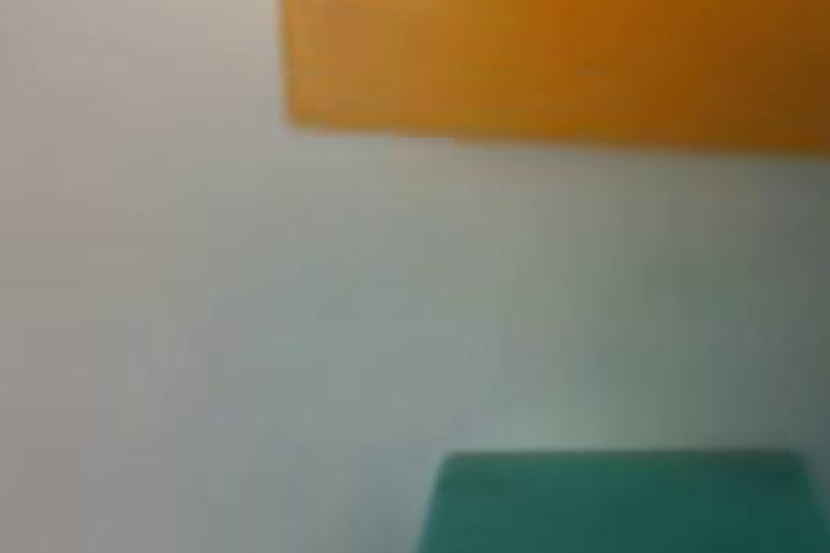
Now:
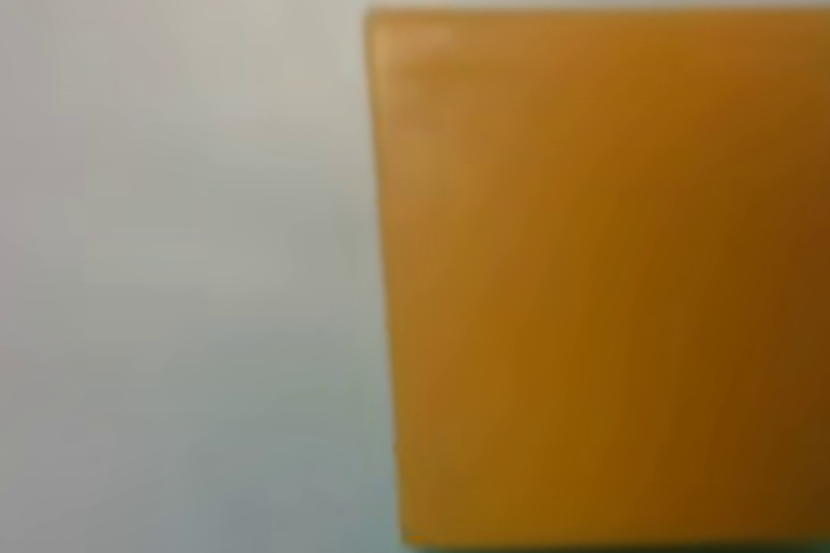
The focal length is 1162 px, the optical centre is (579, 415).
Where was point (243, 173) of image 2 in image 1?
out of view
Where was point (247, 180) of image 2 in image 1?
out of view
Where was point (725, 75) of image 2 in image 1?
out of view
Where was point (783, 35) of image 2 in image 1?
out of view
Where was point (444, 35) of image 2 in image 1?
out of view
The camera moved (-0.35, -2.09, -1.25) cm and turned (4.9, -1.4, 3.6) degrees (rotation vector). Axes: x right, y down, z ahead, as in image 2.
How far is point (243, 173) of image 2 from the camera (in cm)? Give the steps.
In image 1: out of view, so can't triangulate
Depth by eye ≈ 12.0 cm
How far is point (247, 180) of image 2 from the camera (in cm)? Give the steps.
In image 1: out of view, so can't triangulate
Depth by eye ≈ 12.0 cm
